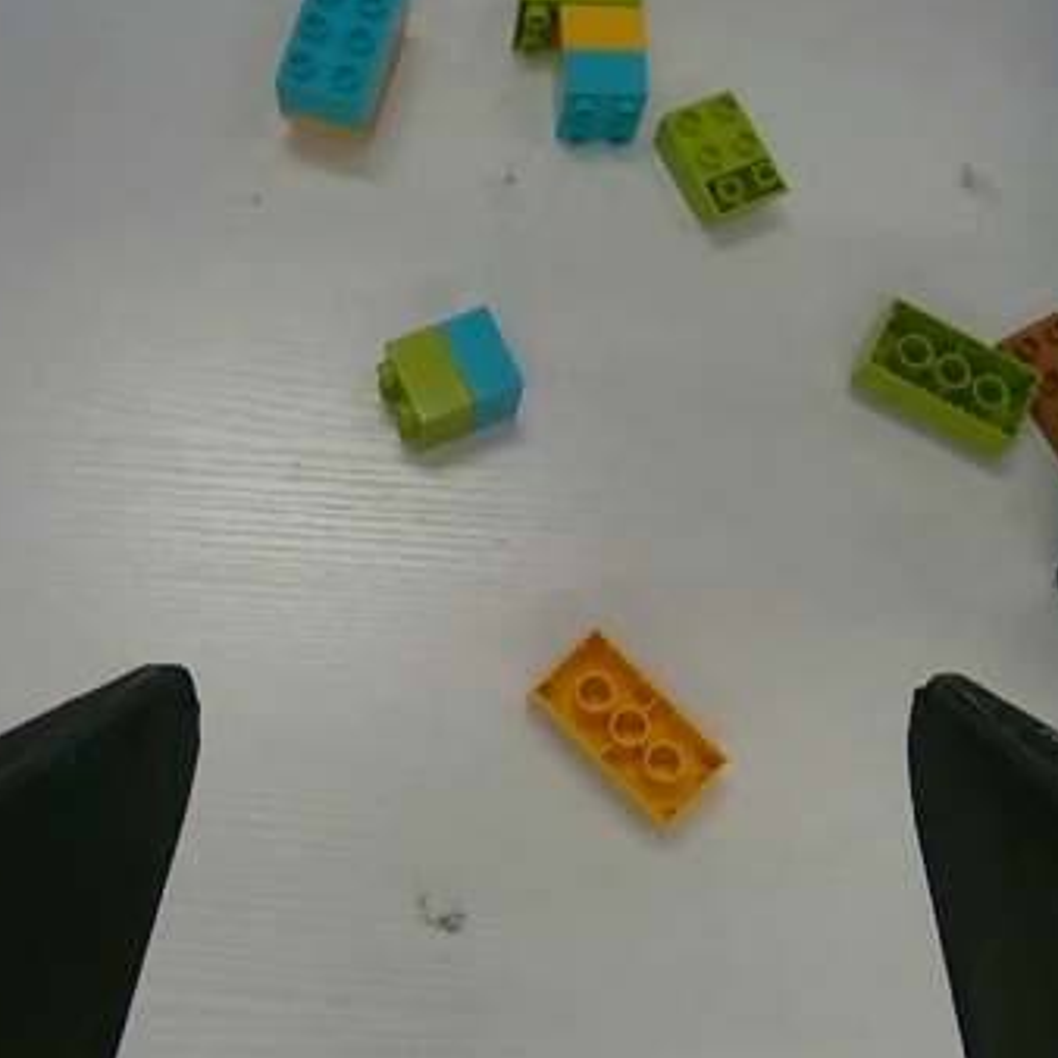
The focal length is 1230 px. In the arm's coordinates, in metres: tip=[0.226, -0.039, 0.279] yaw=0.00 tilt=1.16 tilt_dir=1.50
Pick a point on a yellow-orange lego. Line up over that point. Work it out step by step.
Yellow-orange lego: pixel (605, 702)
Going straight down, the gripper lands at: (444, 828)
Gap right in the image ≈ 0.051 m
Gap up in the image ≈ 0.040 m
Image right, in the arm's axes = (cos(yaw), sin(yaw)) = (cos(0.00), sin(0.00)) = (1.000, 0.000)
Image up, in the arm's axes = (-sin(yaw), cos(yaw)) = (0.000, 1.000)
Move = gap right * image right + gap up * image up = 0.051 * (1.000, 0.000) + 0.040 * (0.000, 1.000) = (0.051, 0.040) m
New position = tip + move = (0.226, -0.039) + (0.051, 0.040) = (0.277, 0.001) m
Length of the move = sqrt(0.051^2 + 0.040^2) = 0.065 m
Already lined up (within 0.02 m)? 0.065 >= 0.02, so no
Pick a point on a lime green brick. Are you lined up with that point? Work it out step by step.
Lime green brick: pixel (924, 367)
Going straight down, the gripper lands at: (444, 828)
Gap right in the image ≈ 0.168 m
Gap up in the image ≈ 0.167 m
Image right, in the arm's axes = (cos(yaw), sin(yaw)) = (cos(0.00), sin(0.00)) = (1.000, 0.000)
Image up, in the arm's axes = (-sin(yaw), cos(yaw)) = (0.000, 1.000)
Move = gap right * image right + gap up * image up = 0.168 * (1.000, 0.000) + 0.167 * (0.000, 1.000) = (0.168, 0.167) m
New position = tip + move = (0.226, -0.039) + (0.168, 0.167) = (0.394, 0.128) m
Length of the move = sqrt(0.168^2 + 0.167^2) = 0.237 m
Lined up (within 0.02 m)? 0.237 >= 0.02, so no
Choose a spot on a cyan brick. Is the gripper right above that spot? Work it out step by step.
Cyan brick: pixel (345, 35)
Going straight down, the gripper lands at: (444, 828)
Gap right in the image ≈ -0.047 m
Gap up in the image ≈ 0.267 m
Image right, in the arm's axes = (cos(yaw), sin(yaw)) = (cos(0.00), sin(0.00)) = (1.000, 0.000)
Image up, in the arm's axes = (-sin(yaw), cos(yaw)) = (0.000, 1.000)
Move = gap right * image right + gap up * image up = -0.047 * (1.000, 0.000) + 0.267 * (0.000, 1.000) = (-0.047, 0.267) m
New position = tip + move = (0.226, -0.039) + (-0.047, 0.267) = (0.179, 0.228) m
Length of the move = sqrt((-0.047)^2 + 0.267^2) = 0.271 m
Lined up (within 0.02 m)? 0.271 >= 0.02, so no
